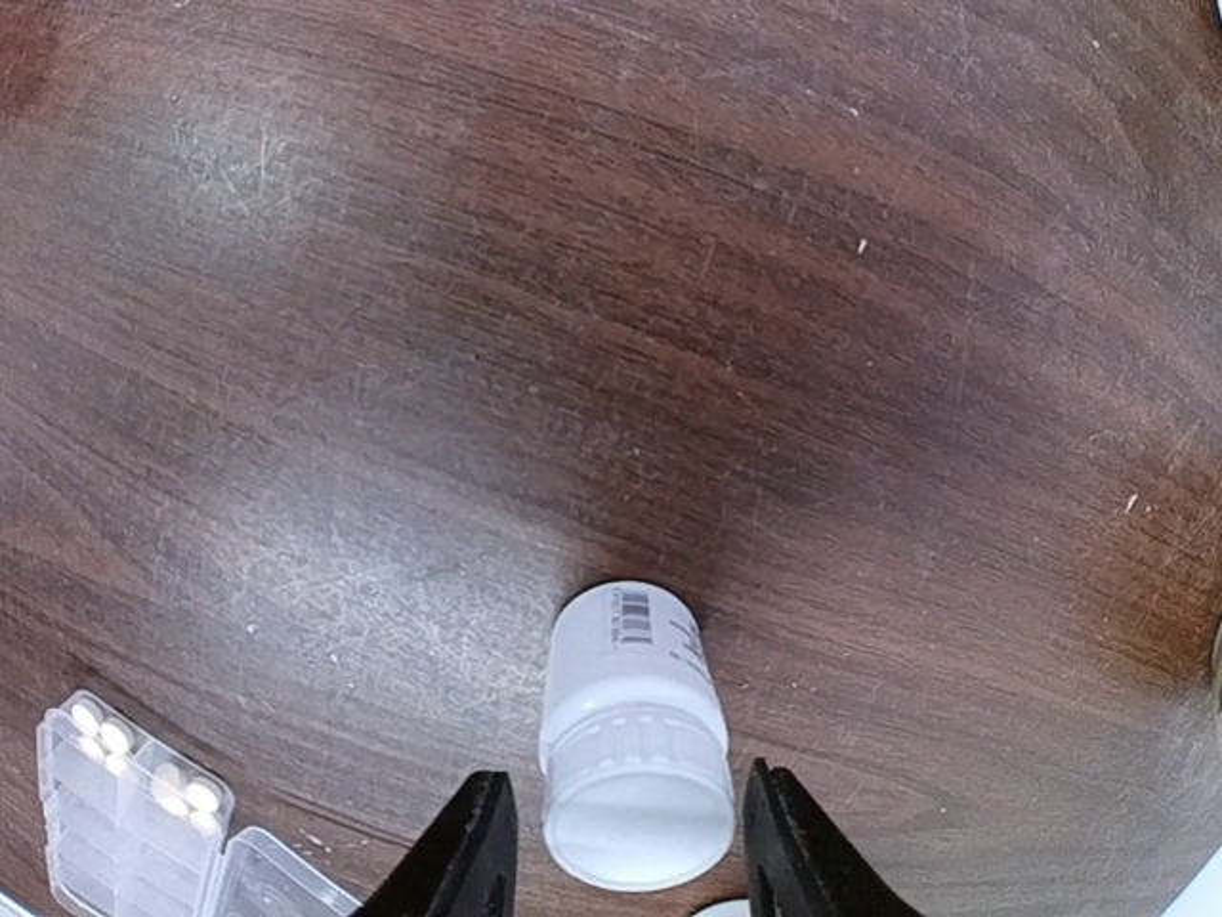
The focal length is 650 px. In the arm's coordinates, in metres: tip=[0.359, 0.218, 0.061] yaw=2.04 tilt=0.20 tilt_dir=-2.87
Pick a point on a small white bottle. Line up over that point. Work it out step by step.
Small white bottle: at (638, 797)
Spot straight below the gripper: (631, 800)
Offset right in the image ≈ 0.001 m
Offset up in the image ≈ 0.006 m
Image right, in the arm's axes = (cos(yaw), sin(yaw)) = (cos(2.04), sin(2.04)) = (-0.452, 0.892)
Image up, in the arm's axes = (-sin(yaw), cos(yaw)) = (-0.892, -0.452)
Move = offset right · image right + offset up · image up = 0.001 · (-0.452, 0.892) + 0.006 · (-0.892, -0.452) = (-0.006, -0.002) m
Target = tip + move = (0.359, 0.218) + (-0.006, -0.002) = (0.353, 0.216) m
Length of the move = √((-0.006)² + (-0.002)²) = 0.006 m
Lined up before moving (within 0.02 m)? 0.006 < 0.02, so yes
